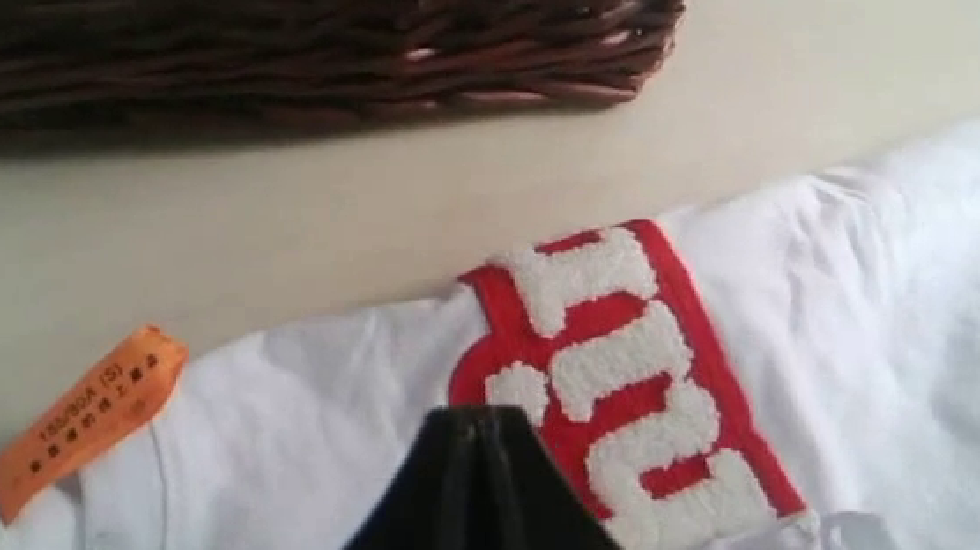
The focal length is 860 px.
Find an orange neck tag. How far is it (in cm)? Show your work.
Position in the image: (87, 415)
Edge pixels: (62, 397), (106, 449)
Size in the image = √((106 − 62)² + (449 − 397)²) = 68 px
True size ≈ 1.7 cm
Distance = focal length × true size ÷ size in the image = 860 × 1.7 ÷ 68 = 21.5 cm
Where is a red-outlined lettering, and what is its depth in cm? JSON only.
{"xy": [631, 386], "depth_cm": 25.6}
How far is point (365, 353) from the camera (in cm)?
25.1
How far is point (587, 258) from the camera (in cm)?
26.4
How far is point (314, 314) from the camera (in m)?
0.27
